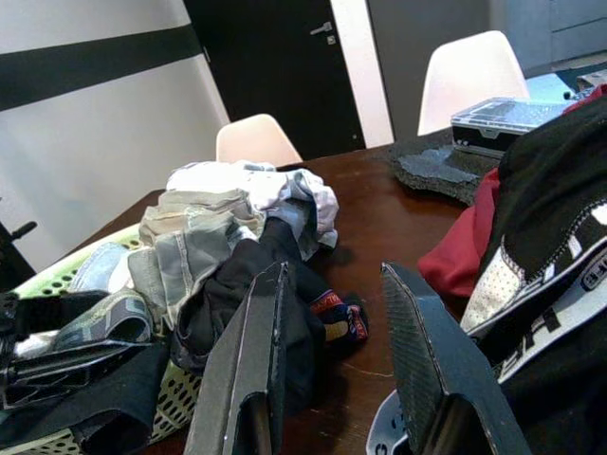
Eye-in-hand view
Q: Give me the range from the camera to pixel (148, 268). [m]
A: roughly 0.276 meters
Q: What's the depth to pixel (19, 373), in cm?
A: roughly 19.0 centimeters
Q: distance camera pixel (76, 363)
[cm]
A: roughly 19.7 centimeters
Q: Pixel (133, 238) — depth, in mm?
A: roughly 466 millimeters
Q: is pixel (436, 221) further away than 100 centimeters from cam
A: nope
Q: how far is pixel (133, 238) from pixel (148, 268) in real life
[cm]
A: roughly 21.3 centimeters
